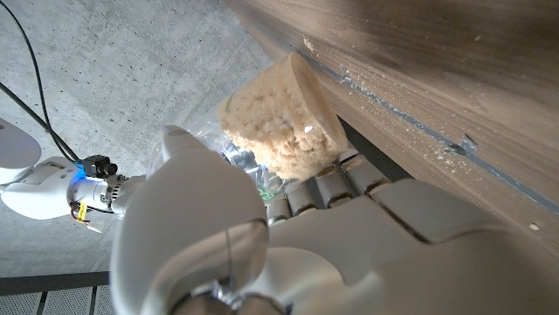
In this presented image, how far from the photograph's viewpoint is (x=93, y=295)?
1.108 metres

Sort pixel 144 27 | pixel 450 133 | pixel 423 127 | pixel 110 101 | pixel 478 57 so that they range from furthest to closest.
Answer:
pixel 110 101
pixel 144 27
pixel 423 127
pixel 450 133
pixel 478 57

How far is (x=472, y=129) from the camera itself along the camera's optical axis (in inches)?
6.27

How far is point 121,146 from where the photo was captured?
2.678 feet

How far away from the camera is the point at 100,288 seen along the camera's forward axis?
3.787 feet

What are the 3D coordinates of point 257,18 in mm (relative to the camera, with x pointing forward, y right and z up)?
(458, -42, 311)

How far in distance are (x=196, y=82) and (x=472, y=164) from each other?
33.71 inches

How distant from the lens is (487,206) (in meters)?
0.248

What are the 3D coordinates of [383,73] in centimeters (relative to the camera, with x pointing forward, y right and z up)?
(20.3, 11.3, 8.5)

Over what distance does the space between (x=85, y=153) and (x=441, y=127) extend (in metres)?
1.082

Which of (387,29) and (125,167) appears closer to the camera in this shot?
(387,29)

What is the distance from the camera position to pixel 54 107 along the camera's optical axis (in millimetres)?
651

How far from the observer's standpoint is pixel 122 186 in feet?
1.056

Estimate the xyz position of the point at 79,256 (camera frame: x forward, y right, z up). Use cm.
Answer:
(105.6, -106.5, -46.9)

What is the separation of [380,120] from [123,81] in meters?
0.827

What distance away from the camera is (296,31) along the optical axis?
1.041ft

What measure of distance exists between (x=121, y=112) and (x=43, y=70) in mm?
209

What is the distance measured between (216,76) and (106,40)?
35.2 cm

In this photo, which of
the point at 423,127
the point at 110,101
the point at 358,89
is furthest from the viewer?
the point at 110,101

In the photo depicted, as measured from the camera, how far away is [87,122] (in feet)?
2.347

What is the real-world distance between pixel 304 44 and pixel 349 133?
0.332m

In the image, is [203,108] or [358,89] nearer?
[358,89]

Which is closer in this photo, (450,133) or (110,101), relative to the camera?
(450,133)
